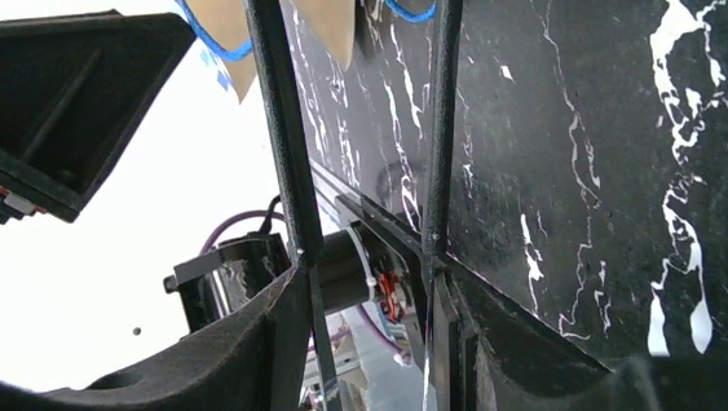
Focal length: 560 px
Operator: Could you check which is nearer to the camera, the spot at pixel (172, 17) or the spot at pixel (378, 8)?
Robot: Comparing how far the spot at pixel (172, 17) and the spot at pixel (378, 8) are from the camera, the nearer is the spot at pixel (172, 17).
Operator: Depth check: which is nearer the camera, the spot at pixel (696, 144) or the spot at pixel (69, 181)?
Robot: From the camera's viewpoint, the closer of the spot at pixel (696, 144) and the spot at pixel (69, 181) is the spot at pixel (696, 144).
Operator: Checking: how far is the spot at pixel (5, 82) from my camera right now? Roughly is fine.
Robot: The distance between the lens and the spot at pixel (5, 82) is 188 millimetres.
